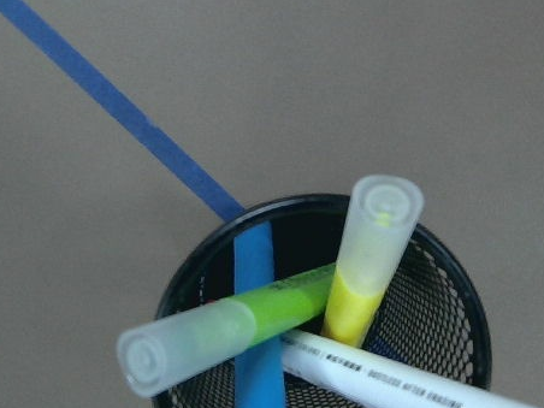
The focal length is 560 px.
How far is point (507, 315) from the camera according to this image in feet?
0.809

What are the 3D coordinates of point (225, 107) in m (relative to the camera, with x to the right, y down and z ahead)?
(-0.020, -0.041, 0.237)

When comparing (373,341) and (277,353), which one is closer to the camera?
(277,353)

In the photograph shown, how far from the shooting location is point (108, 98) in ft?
0.769

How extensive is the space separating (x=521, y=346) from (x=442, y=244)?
0.126 m

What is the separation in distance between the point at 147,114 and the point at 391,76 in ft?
0.347

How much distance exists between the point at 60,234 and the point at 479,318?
0.169 metres

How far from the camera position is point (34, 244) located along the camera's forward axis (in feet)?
0.768

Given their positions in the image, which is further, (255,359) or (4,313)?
(4,313)

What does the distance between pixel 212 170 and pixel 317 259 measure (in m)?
0.058

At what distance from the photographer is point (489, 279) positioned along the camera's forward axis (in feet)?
0.806

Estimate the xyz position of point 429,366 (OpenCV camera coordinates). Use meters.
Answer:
(0.051, 0.053, 0.181)

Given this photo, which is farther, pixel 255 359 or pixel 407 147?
pixel 407 147

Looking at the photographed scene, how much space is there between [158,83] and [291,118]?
2.31 inches

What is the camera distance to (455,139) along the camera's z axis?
0.798 feet

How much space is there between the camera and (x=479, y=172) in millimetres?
244

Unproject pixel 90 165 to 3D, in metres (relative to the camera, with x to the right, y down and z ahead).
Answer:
(-0.077, -0.016, 0.235)

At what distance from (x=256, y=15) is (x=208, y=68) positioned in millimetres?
30

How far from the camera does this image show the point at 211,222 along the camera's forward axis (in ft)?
0.782

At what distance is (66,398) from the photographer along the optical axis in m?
0.236

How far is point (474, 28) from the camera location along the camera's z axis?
243 mm
